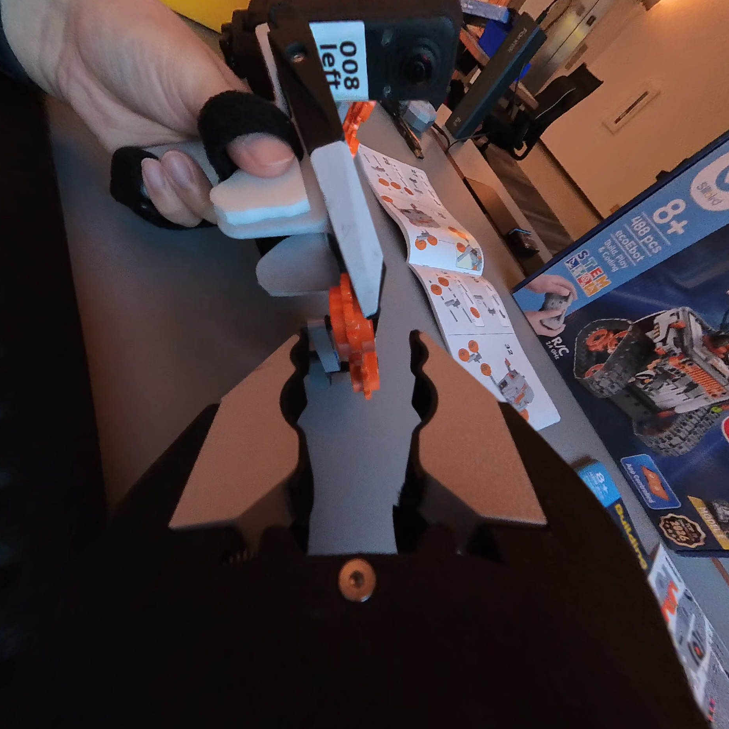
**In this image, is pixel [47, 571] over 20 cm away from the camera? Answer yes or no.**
No

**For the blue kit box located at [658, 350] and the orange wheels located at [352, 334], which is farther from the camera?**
blue kit box

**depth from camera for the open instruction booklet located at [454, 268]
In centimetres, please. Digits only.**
35.1

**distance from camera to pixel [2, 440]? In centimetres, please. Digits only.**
9.7

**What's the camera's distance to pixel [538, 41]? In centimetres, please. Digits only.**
50.6

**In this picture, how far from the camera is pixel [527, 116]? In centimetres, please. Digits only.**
242.5

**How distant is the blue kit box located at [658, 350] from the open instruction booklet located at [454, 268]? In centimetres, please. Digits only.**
20.8

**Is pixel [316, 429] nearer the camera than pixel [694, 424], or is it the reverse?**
pixel [316, 429]

